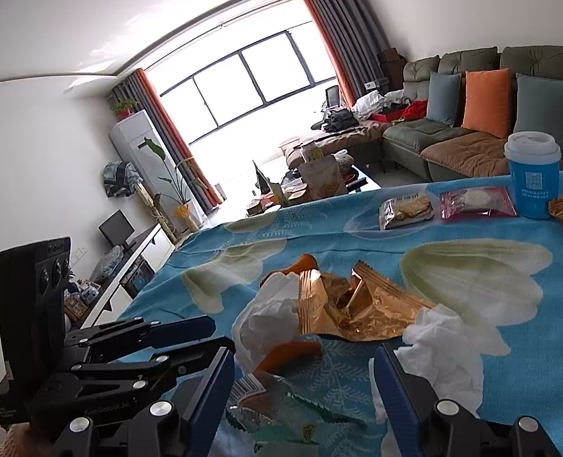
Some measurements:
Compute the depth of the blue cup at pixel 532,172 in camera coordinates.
about 0.19 m

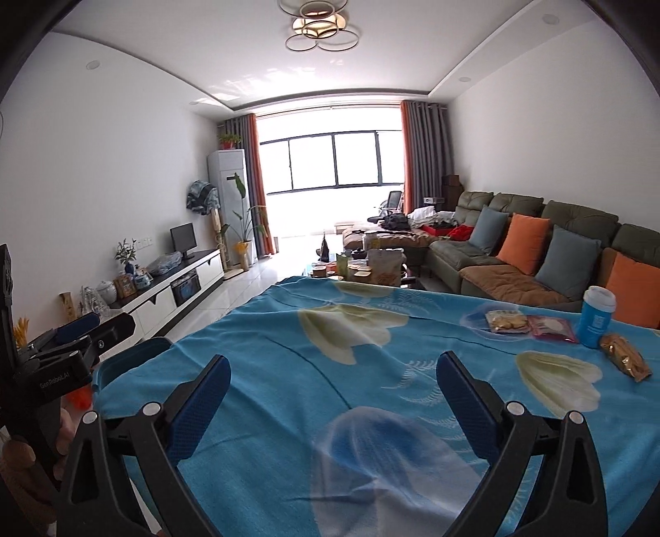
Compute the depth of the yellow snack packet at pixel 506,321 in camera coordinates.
about 0.30 m

